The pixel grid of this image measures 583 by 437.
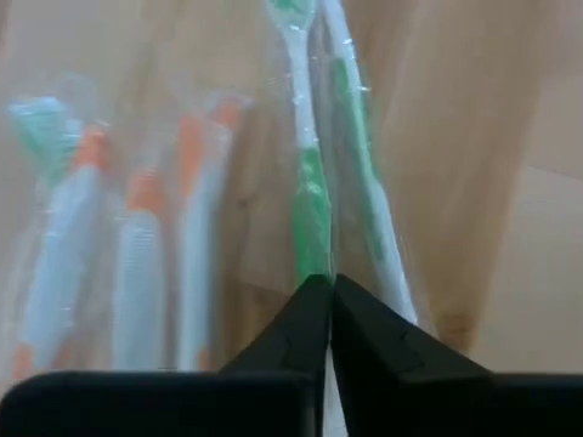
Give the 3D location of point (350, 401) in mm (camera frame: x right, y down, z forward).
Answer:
(12, 38, 80)

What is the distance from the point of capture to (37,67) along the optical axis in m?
0.134

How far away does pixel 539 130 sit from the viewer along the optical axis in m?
0.122

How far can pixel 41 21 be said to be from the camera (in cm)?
13.5

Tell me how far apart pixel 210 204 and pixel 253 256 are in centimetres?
2.1

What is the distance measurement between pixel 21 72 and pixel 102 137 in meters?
0.038

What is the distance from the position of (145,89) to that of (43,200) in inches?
1.96

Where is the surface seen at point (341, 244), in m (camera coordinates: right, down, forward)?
(0.016, 0.008, 0.122)

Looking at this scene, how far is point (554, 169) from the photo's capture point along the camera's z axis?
121 millimetres

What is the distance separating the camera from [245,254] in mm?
125

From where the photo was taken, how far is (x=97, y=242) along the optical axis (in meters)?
0.127

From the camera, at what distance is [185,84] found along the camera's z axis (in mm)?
130

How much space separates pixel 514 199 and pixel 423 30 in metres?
0.061

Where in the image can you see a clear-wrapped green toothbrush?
[312,208]

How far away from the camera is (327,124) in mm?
126
